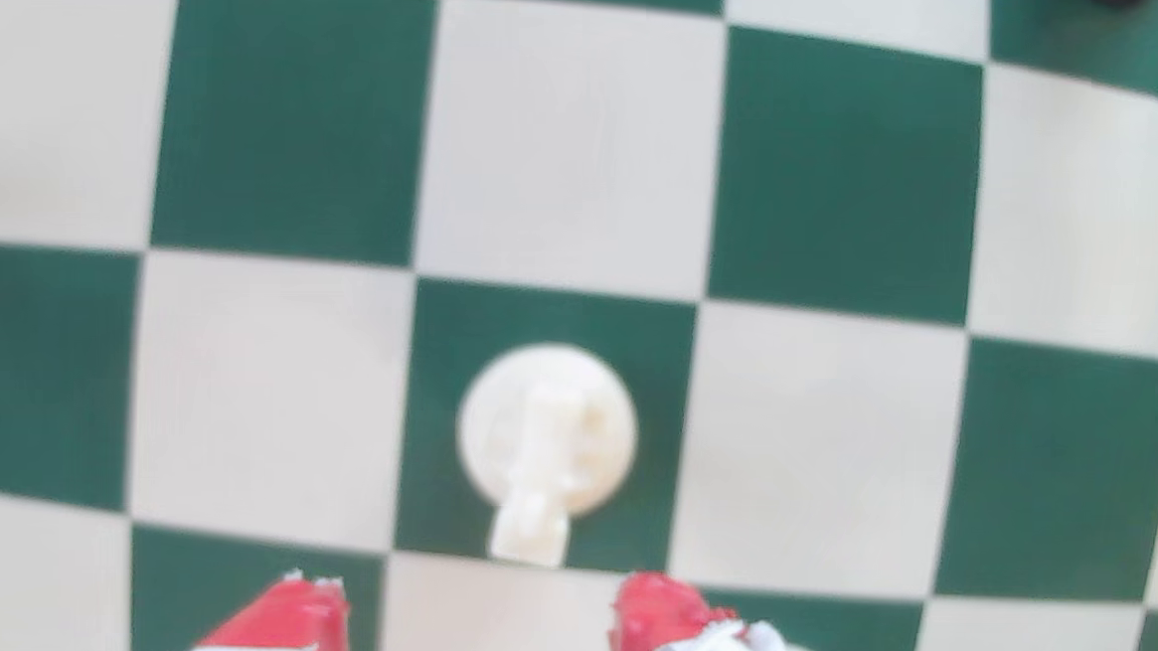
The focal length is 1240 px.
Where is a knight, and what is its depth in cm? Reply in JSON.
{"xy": [546, 442], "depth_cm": 14.0}
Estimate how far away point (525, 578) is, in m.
0.16
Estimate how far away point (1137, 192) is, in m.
0.15
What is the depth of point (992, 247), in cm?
15.6
